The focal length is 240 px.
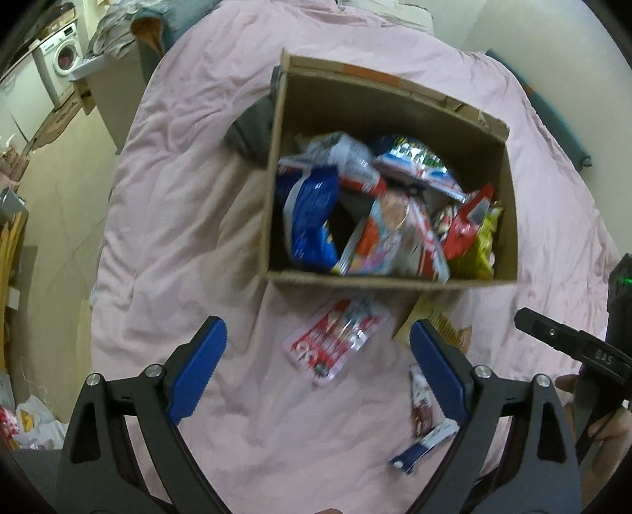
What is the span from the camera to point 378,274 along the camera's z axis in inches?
8.81

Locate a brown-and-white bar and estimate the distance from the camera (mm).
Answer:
[421, 407], 216 mm

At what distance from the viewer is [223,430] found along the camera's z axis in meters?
0.18

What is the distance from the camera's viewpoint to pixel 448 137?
24.8 cm

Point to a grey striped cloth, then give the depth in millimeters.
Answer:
(253, 131), 285 millimeters

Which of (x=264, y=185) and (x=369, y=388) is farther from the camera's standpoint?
(x=264, y=185)

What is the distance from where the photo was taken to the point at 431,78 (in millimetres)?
518

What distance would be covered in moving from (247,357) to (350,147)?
222 millimetres

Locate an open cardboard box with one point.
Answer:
(273, 198)

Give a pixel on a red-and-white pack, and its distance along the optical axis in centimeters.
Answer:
(336, 340), 23.3 centimeters

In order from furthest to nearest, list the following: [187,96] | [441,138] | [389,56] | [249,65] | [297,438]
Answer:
[389,56]
[249,65]
[187,96]
[441,138]
[297,438]

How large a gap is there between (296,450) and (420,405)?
5.67 inches

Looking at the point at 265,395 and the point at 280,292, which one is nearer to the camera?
the point at 265,395

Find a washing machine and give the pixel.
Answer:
(63, 59)

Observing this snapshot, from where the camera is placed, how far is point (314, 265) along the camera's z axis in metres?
0.21

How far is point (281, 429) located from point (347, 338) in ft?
0.38

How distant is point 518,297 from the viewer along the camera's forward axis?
0.30 meters

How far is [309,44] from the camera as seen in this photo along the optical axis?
18.44 inches

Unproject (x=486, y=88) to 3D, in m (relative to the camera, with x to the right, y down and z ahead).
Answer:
(0.661, -0.647, 0.611)

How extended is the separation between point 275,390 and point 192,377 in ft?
0.51

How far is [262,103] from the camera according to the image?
0.990 feet

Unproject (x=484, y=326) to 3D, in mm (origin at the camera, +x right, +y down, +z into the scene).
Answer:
(234, 101, 271)

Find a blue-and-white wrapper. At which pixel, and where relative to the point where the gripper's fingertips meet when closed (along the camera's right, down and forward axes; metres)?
[425,445], offset (0.119, 0.176, 0.056)
